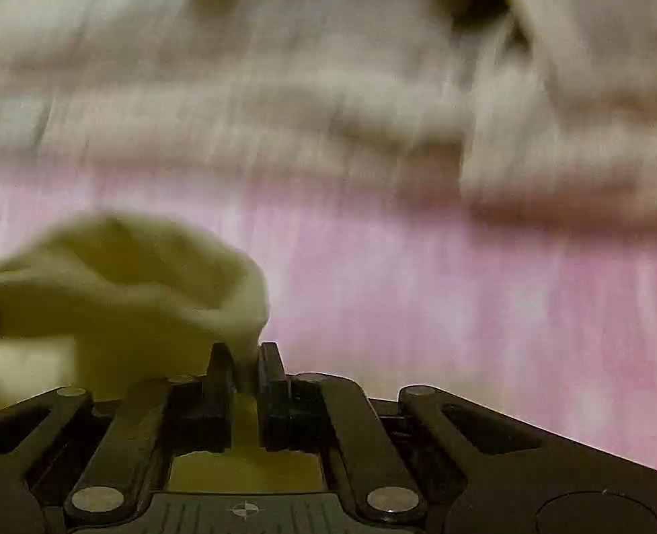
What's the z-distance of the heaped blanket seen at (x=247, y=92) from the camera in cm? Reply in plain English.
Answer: The distance between the lens and the heaped blanket seen at (x=247, y=92) is 32.7 centimetres.
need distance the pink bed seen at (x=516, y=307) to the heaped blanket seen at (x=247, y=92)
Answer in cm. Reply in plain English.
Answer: The distance from the pink bed seen at (x=516, y=307) to the heaped blanket seen at (x=247, y=92) is 22.3 centimetres.
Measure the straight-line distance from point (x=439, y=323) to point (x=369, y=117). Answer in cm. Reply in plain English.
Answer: A string stretched from point (x=439, y=323) to point (x=369, y=117) would measure 13.3 centimetres.
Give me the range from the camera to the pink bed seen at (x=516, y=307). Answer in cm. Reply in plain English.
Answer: The pink bed seen at (x=516, y=307) is at a depth of 23.6 centimetres.
